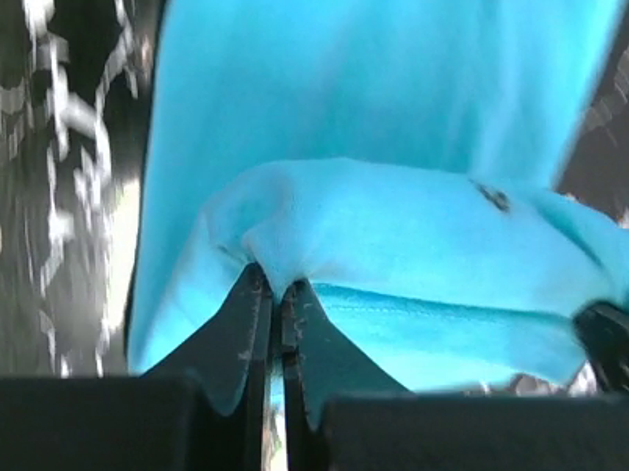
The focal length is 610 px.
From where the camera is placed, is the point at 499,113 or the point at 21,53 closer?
the point at 21,53

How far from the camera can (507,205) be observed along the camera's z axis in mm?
173

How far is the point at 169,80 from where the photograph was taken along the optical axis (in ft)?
0.622

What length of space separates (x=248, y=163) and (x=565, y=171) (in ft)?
0.487

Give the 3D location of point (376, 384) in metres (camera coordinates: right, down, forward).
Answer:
(0.008, 0.020, 0.082)

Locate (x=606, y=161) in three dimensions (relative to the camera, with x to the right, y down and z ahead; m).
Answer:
(0.131, -0.033, 0.278)

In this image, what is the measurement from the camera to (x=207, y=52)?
18.8 cm

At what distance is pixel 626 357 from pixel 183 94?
15.2 centimetres

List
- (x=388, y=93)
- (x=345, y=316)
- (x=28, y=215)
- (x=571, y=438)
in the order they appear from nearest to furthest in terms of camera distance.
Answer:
(x=571, y=438) → (x=345, y=316) → (x=28, y=215) → (x=388, y=93)

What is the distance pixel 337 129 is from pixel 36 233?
0.106 m

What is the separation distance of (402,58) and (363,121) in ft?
0.083

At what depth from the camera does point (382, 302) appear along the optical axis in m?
0.169

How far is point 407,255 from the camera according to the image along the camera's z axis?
0.155 m

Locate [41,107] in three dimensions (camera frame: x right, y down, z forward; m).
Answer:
(-0.083, -0.039, 0.180)

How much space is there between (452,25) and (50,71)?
0.442 feet

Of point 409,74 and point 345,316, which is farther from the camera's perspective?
point 409,74

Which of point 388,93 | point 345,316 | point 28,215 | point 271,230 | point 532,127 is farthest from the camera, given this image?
point 532,127

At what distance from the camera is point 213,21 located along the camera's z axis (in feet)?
0.607

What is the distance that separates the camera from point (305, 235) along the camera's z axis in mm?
134

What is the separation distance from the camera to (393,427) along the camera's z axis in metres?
0.033

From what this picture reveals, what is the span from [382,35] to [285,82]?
3.7 cm

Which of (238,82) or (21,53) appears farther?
(238,82)

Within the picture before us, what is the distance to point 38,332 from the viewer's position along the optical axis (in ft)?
0.684
